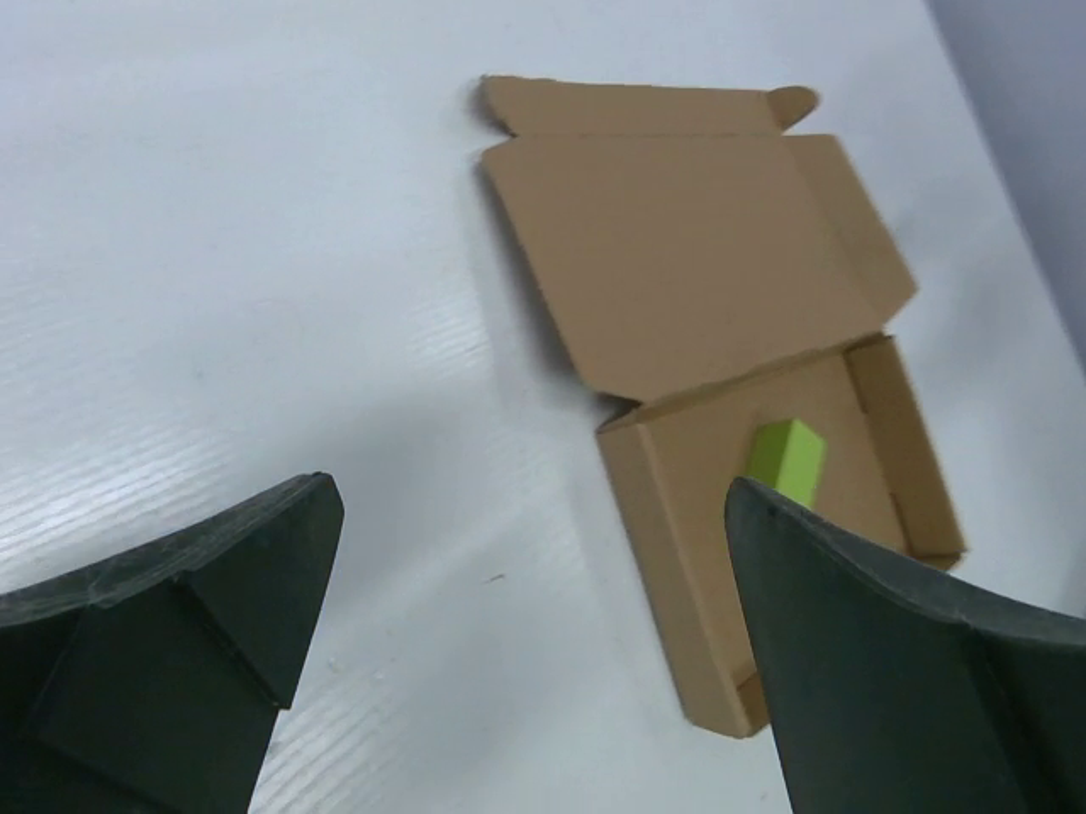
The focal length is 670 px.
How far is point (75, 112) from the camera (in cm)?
20.3
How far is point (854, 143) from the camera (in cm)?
45.1
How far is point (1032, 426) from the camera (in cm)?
51.8
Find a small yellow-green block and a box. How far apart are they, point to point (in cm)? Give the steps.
Small yellow-green block: at (786, 458), depth ~ 31.2 cm
Box: at (718, 267), depth ~ 31.7 cm
Difference across the image ~ 9.6 cm
Depth difference = 31.7 - 31.2 = 0.5 cm
Distance = sqrt(difference across the image**2 + depth difference**2) = sqrt(9.6**2 + 0.5**2) = 9.6 cm
